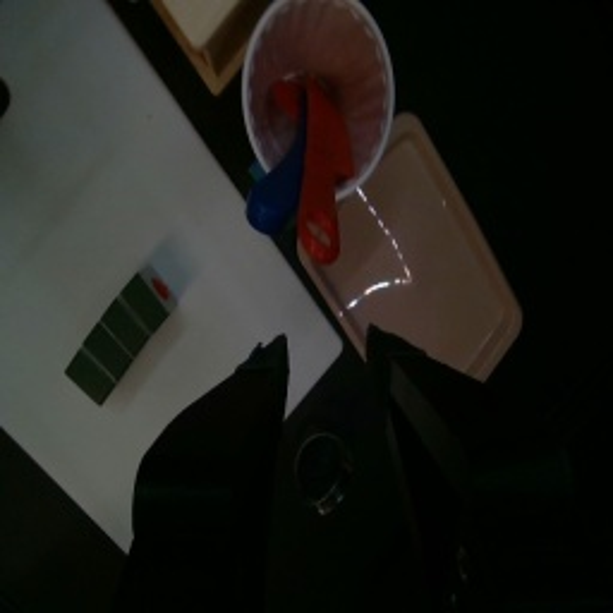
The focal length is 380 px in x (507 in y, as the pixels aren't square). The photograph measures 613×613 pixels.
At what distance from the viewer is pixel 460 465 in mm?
73

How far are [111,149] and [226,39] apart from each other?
0.118 meters

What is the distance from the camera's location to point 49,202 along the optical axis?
11.96 inches

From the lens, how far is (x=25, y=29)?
0.933 feet

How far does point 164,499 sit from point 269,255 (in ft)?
0.904

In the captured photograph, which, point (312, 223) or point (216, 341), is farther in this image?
point (216, 341)

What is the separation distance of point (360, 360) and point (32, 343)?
29.1cm

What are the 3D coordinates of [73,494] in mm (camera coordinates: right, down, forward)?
(-217, 129, 341)

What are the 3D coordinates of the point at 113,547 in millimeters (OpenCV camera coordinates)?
(-186, 172, 354)

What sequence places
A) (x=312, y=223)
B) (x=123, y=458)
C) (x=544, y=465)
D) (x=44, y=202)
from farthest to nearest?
(x=123, y=458) > (x=44, y=202) > (x=312, y=223) > (x=544, y=465)

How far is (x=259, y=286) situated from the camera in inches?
13.42

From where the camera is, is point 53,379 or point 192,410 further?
point 53,379

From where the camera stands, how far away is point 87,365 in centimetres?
29.6

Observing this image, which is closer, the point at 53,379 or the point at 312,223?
the point at 312,223

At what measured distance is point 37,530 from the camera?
13.39 inches

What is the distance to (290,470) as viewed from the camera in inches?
14.57

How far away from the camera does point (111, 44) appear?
0.967ft

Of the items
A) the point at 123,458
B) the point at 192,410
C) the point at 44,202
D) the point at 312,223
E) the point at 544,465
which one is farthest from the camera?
the point at 123,458

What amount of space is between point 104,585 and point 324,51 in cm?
41.2

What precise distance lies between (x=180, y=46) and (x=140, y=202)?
10.1 centimetres

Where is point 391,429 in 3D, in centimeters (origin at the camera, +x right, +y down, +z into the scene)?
(2.7, 3.0, 12.1)

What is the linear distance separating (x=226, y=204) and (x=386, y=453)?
24.1 cm

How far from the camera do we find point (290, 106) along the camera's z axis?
284 millimetres
